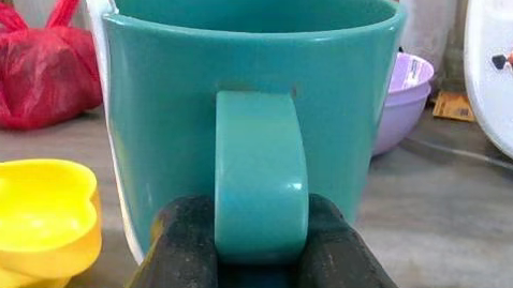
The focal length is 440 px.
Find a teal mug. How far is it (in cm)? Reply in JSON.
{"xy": [249, 93], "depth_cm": 9.0}
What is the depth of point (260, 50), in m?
0.085
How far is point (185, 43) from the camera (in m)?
0.088
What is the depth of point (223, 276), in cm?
7.8
